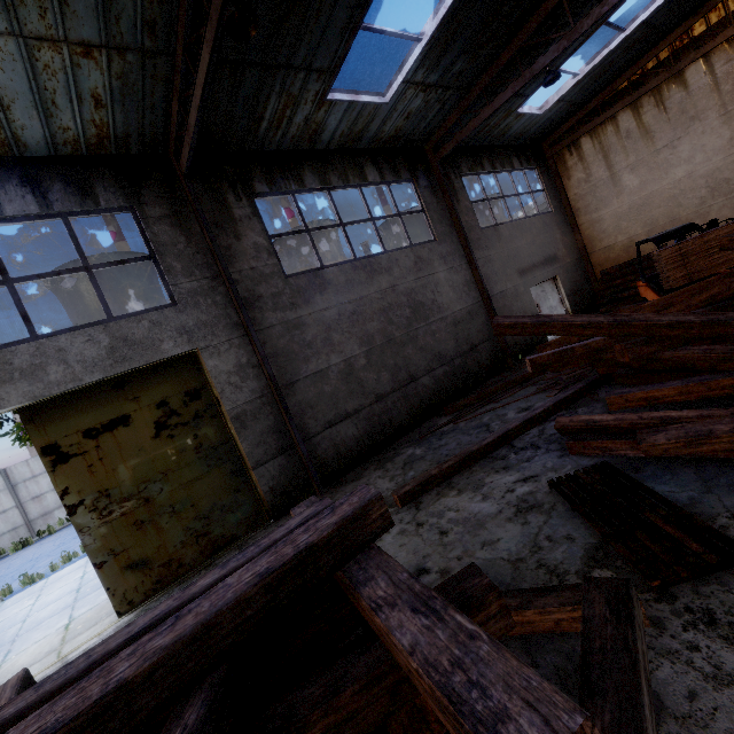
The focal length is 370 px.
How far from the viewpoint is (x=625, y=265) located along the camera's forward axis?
14680 millimetres

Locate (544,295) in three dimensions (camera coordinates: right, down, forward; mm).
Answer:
(7816, -3162, 16188)

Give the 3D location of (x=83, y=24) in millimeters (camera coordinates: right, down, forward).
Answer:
(-3837, -4628, 4961)

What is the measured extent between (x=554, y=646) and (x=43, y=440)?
24.7ft

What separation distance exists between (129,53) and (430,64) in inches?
254

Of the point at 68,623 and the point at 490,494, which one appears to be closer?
the point at 490,494

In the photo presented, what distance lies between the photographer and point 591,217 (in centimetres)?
1628

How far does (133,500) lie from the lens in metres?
6.54

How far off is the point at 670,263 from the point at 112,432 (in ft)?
41.1

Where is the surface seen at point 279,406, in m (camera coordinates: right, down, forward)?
(-1.92, 0.86, 8.02)

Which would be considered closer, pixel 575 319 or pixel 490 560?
pixel 490 560

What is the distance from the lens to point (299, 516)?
236 cm

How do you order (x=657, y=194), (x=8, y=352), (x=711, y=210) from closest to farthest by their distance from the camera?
(x=8, y=352) < (x=711, y=210) < (x=657, y=194)

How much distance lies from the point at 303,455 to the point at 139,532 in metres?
3.18

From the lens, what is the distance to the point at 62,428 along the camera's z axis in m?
6.17

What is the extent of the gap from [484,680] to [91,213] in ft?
28.5

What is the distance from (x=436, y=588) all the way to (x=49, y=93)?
8258 millimetres

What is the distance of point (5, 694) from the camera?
229cm

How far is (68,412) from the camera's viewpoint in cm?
624

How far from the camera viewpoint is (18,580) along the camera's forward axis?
11.6 metres

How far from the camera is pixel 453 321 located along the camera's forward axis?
11.5 meters

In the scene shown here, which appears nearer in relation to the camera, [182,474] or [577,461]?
[577,461]

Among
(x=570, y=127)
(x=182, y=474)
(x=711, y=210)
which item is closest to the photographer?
(x=182, y=474)
